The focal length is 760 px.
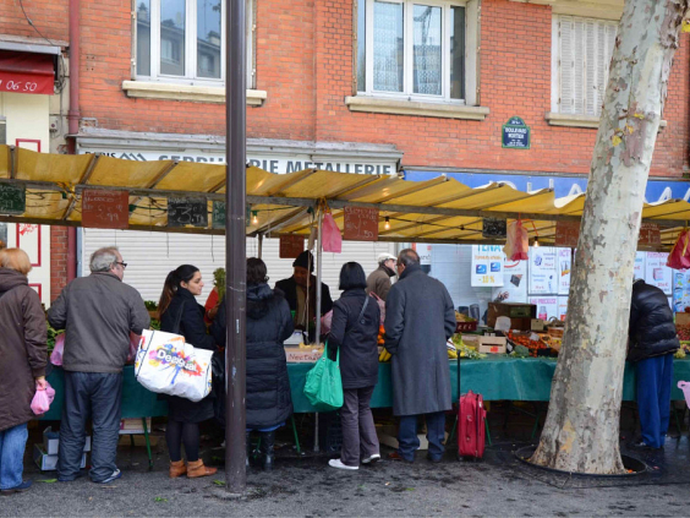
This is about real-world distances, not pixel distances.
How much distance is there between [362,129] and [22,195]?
6.38 meters

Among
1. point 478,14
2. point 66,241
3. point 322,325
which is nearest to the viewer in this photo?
point 322,325

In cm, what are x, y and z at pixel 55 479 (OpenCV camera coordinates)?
(-234, 178, 606)

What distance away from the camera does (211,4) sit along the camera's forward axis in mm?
11803

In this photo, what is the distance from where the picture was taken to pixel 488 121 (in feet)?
42.5

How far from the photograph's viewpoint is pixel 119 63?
11111 millimetres

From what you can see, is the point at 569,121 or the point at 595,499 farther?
the point at 569,121

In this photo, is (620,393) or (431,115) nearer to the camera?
(620,393)

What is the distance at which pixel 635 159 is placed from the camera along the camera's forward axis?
6423mm

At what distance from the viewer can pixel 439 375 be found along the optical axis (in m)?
6.87

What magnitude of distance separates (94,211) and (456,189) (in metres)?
3.41

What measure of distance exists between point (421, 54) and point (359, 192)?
6.48 meters

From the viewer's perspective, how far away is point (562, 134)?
44.0 ft

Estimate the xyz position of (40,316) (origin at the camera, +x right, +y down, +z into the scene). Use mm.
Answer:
(-2263, 428, 5589)

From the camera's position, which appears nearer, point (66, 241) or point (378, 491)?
point (378, 491)

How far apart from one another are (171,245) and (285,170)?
214cm

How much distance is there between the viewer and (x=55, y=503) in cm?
549

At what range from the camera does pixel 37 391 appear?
5639 millimetres

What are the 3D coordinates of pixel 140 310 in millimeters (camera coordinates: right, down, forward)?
(-1646, 413, 6044)

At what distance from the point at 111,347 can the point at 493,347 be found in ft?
14.0

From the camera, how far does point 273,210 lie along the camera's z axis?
8.89 m

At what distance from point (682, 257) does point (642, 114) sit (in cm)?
334

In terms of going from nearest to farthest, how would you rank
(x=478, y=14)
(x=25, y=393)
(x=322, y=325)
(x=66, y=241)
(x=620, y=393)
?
(x=25, y=393)
(x=620, y=393)
(x=322, y=325)
(x=66, y=241)
(x=478, y=14)
